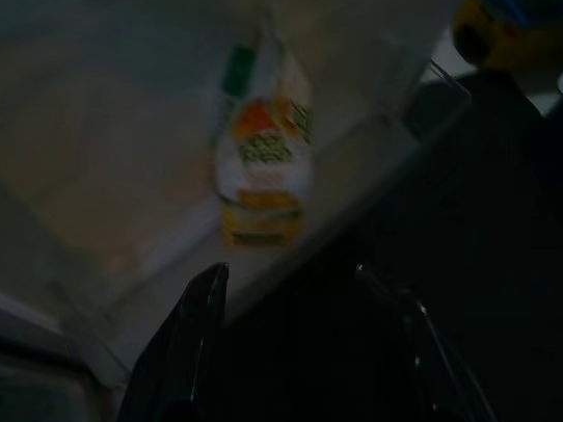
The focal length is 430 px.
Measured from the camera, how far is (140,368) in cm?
7.8

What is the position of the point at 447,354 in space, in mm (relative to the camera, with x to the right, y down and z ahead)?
(32, 28, 82)

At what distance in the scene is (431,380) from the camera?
7.7 centimetres

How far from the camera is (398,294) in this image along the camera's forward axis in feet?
0.323

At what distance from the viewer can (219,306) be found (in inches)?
3.82

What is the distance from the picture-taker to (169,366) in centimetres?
7.5

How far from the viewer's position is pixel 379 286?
0.340ft

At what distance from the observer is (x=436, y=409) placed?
7.3 cm

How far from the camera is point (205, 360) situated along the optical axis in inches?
3.12

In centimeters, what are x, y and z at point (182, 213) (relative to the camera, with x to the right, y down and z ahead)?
(-6.3, 0.2, 26.9)

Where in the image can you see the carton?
(262, 160)
